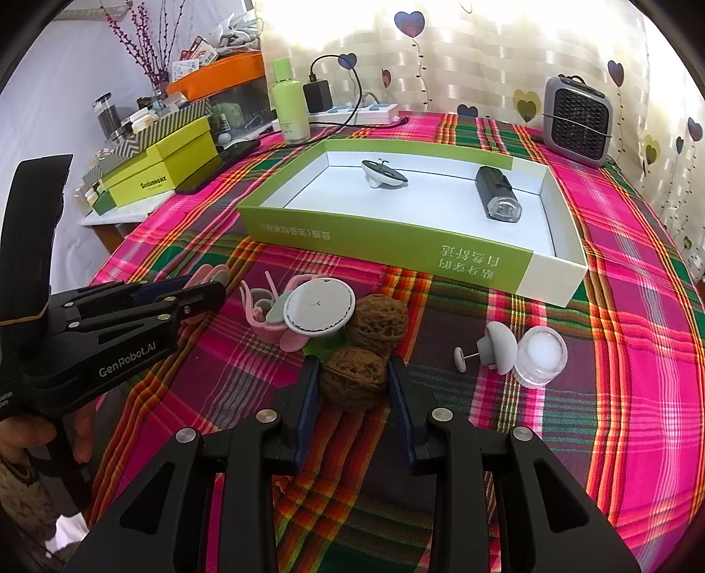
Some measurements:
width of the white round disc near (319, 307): 1.3 inches
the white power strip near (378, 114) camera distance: 15.3 inches
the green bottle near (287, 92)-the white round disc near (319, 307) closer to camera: the white round disc
